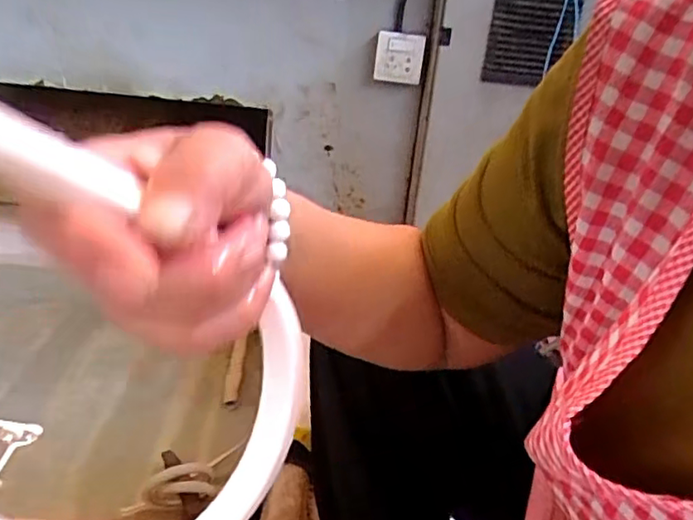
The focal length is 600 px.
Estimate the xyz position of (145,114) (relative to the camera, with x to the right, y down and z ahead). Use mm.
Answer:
(-419, -303, 1261)

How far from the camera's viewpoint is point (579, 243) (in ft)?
0.819

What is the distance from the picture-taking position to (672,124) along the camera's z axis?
216mm

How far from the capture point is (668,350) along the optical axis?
21.6cm

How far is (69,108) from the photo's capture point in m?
1.250

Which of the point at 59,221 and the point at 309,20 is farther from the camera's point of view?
the point at 309,20

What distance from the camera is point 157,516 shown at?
29.94 inches

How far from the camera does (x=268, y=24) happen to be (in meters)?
1.337

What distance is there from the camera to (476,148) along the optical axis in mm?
1220

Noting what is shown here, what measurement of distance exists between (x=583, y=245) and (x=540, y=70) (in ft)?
2.970

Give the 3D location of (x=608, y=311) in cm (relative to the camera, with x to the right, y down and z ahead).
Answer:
(10.9, 2.1, 24.7)

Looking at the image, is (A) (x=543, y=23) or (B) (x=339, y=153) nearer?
(A) (x=543, y=23)

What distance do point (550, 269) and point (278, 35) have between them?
120.2 cm

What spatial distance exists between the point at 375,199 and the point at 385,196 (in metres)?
0.022

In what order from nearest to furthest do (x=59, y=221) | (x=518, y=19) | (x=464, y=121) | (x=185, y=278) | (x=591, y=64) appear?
(x=59, y=221), (x=185, y=278), (x=591, y=64), (x=518, y=19), (x=464, y=121)

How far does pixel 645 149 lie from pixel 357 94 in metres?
1.019

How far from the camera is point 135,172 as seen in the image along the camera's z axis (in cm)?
19.9

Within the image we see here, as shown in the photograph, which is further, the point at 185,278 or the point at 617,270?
the point at 617,270

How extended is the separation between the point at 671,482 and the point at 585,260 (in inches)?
3.55

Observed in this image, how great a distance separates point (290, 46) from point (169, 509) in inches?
38.90

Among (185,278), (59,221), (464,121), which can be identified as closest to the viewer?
(59,221)

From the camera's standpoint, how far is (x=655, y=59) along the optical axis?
0.219 m

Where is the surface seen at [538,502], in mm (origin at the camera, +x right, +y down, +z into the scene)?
(130, 164, 405)
